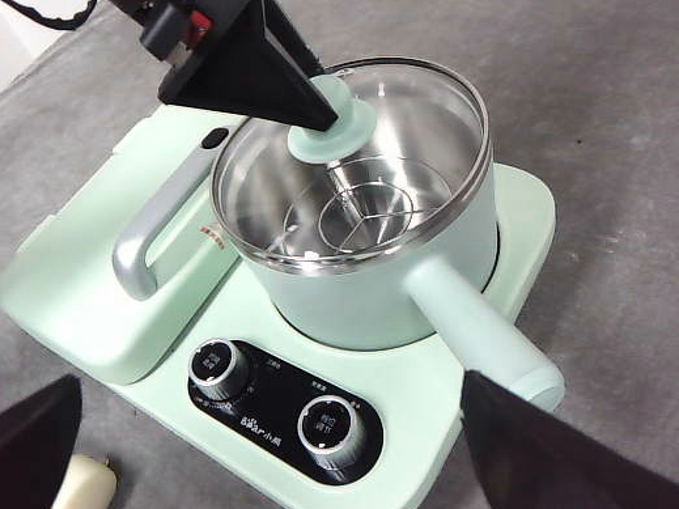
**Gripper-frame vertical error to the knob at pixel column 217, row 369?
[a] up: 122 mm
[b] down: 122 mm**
[b] down: 122 mm

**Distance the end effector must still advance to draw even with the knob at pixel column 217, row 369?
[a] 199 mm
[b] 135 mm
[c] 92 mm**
[a] 199 mm

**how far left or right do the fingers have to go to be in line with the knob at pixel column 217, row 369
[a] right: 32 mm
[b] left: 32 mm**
[b] left: 32 mm

